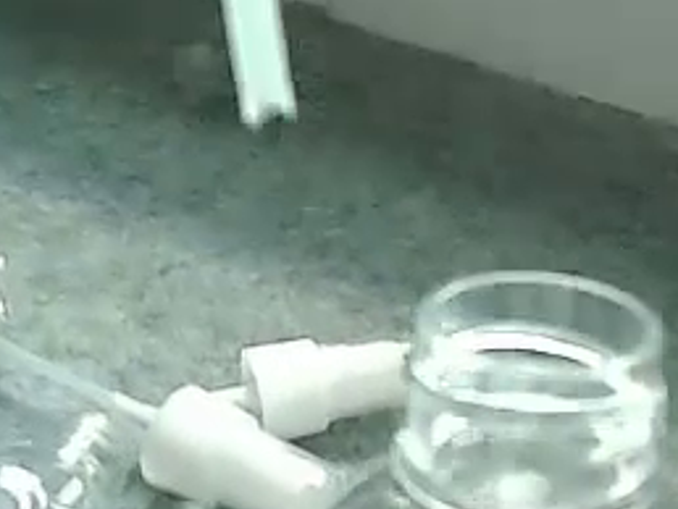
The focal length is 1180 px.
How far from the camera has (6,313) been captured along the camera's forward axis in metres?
0.326

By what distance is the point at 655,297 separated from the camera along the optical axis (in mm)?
352

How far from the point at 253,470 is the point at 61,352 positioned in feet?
0.261

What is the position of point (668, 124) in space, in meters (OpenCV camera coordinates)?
(0.125, -0.050, 0.444)

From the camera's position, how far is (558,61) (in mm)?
460

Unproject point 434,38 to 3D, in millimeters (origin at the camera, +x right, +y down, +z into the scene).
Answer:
(39, -87, 480)

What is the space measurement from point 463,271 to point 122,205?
106 mm

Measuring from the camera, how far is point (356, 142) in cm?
41.6

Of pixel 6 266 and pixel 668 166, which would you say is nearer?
pixel 6 266

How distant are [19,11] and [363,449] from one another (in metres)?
0.265

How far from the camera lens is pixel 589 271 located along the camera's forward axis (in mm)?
361

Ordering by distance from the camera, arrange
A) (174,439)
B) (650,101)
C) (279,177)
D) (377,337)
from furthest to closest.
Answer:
(650,101) > (279,177) > (377,337) > (174,439)

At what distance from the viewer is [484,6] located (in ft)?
1.522

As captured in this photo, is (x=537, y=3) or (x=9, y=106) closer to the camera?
(x=9, y=106)

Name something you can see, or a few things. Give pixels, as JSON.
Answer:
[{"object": "bottle", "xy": [519, 494]}]

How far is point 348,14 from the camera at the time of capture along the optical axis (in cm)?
49.5

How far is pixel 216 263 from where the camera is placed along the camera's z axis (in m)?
0.352

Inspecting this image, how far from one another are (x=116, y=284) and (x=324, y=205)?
0.074 meters
